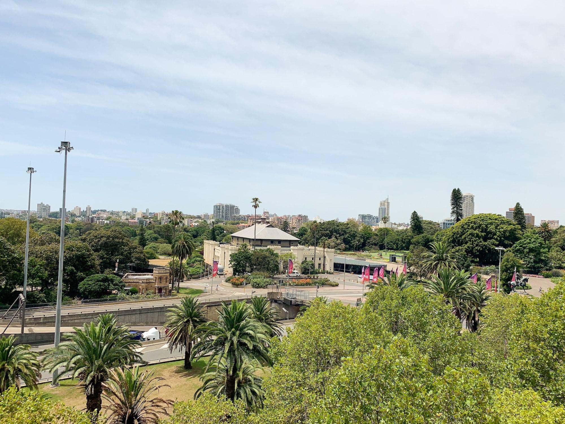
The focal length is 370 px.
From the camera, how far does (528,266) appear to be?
77.5 metres

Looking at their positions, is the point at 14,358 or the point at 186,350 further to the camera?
the point at 186,350

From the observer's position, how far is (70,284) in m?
50.2

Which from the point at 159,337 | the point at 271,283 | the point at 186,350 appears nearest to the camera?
the point at 186,350

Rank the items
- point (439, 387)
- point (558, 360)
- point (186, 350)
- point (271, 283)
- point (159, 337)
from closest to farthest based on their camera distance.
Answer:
point (439, 387), point (558, 360), point (186, 350), point (159, 337), point (271, 283)

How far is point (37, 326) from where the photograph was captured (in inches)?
1470

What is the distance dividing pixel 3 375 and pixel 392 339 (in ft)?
64.2

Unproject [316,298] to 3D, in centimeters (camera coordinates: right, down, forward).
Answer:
(257, 644, 2741)

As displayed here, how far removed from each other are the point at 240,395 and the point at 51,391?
1431 centimetres

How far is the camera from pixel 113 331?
21297 mm

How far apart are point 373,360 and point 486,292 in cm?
2728

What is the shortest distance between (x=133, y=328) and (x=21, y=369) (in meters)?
23.5

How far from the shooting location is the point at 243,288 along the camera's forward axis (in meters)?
63.8

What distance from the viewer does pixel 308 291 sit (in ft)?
204

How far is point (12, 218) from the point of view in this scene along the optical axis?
2709 inches

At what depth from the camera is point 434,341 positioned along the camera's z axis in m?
18.4

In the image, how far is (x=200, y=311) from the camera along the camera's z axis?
105ft

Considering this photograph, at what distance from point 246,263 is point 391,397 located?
61457mm

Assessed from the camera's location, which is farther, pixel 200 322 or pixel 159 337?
pixel 159 337

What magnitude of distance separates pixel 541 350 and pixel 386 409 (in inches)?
397

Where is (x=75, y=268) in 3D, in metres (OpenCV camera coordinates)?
(-28.61, 7.88, 50.69)

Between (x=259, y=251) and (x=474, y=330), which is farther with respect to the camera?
(x=259, y=251)

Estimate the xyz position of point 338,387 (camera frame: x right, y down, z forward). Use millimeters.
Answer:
(1875, 5879, 12242)
